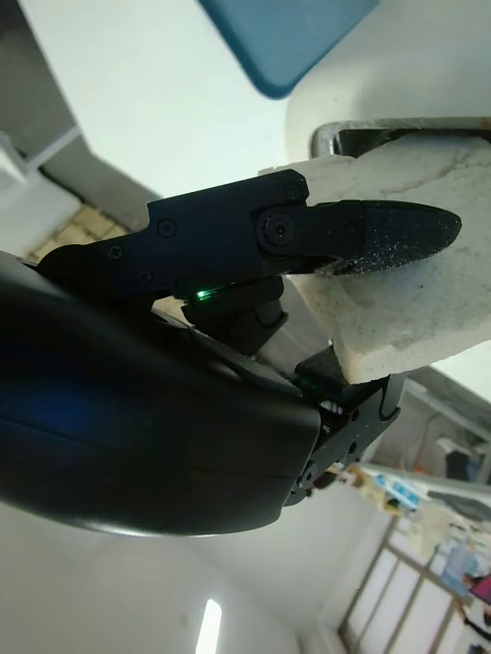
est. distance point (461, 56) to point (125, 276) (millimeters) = 133
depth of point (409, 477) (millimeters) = 1228
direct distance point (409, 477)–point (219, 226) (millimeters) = 1482
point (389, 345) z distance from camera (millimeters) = 98
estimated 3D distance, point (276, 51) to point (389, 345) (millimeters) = 341
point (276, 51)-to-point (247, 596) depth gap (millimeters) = 3404
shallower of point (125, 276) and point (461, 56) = point (125, 276)
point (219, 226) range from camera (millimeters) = 74
